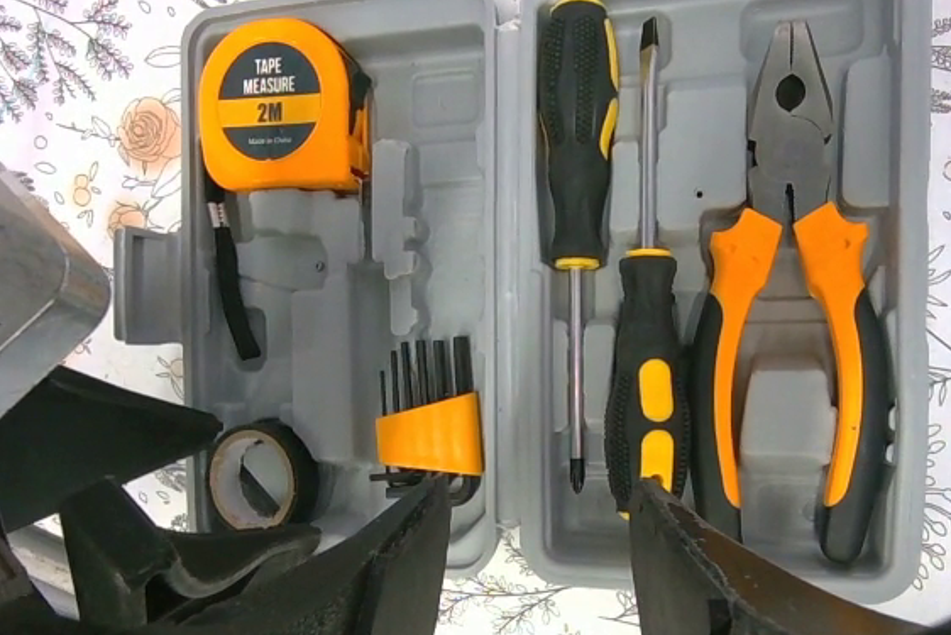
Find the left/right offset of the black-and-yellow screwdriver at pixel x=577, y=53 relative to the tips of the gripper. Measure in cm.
1.2 cm right.
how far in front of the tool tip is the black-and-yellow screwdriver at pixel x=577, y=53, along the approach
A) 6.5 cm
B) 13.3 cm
B
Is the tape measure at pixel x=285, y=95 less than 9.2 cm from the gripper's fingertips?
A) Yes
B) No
B
